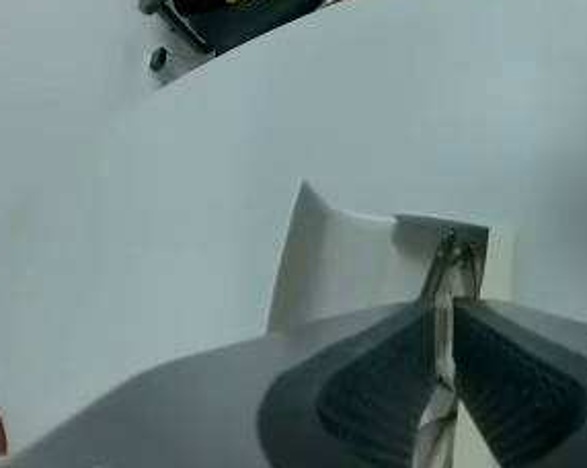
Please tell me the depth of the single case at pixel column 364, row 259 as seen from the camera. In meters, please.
0.173 m

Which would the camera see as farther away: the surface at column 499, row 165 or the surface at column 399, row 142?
the surface at column 399, row 142

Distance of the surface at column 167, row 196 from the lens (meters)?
0.266 m

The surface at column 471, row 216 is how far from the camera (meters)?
0.144 m

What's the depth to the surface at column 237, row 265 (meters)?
0.216 m

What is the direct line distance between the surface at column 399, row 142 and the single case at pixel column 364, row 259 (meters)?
0.072 m

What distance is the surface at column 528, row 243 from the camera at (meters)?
0.127 m

